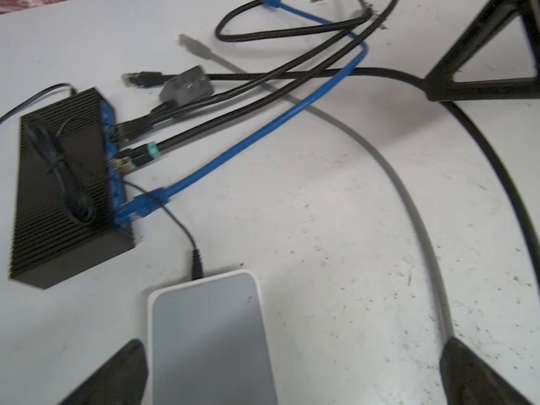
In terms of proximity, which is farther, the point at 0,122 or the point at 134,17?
the point at 134,17

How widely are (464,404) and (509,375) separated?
0.164 meters

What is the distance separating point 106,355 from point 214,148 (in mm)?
168

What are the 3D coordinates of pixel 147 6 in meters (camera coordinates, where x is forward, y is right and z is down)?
(0.400, -0.164, -0.249)

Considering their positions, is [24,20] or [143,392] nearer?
[143,392]

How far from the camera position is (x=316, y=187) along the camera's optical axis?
26.4cm

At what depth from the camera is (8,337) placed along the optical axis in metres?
0.209

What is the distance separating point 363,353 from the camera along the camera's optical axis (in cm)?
20.2

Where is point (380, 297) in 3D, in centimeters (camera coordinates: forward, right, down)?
(21.8, 8.3, 6.4)

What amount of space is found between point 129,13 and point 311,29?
0.239 meters

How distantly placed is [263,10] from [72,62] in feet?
0.796

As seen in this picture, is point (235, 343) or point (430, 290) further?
point (430, 290)

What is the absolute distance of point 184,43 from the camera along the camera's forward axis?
0.359m

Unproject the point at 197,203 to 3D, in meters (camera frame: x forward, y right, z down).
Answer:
(0.256, -0.059, -0.001)

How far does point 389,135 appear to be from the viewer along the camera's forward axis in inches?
11.57

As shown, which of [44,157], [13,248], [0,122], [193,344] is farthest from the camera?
[0,122]

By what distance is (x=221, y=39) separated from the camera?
1.191 ft

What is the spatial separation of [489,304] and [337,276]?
0.114 metres

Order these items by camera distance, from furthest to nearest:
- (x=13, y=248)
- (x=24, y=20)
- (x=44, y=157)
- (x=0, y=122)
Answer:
(x=24, y=20) > (x=0, y=122) > (x=44, y=157) > (x=13, y=248)

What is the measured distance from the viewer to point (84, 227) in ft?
0.705

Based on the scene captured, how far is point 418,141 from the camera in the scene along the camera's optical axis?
0.954ft

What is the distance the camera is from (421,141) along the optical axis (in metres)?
0.291

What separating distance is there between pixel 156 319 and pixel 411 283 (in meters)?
0.179
